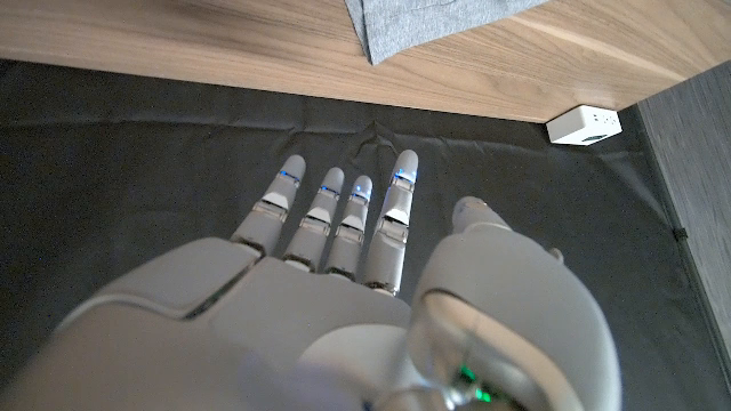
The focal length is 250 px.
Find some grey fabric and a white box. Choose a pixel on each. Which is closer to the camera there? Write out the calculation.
Grey fabric: pixel (396, 24), depth ≈ 26.3 cm
White box: pixel (587, 125), depth ≈ 50.6 cm
Compare the depths: 26.3 < 50.6
Answer: grey fabric
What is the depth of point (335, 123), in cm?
37.4
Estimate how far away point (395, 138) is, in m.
0.408
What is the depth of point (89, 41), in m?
0.238
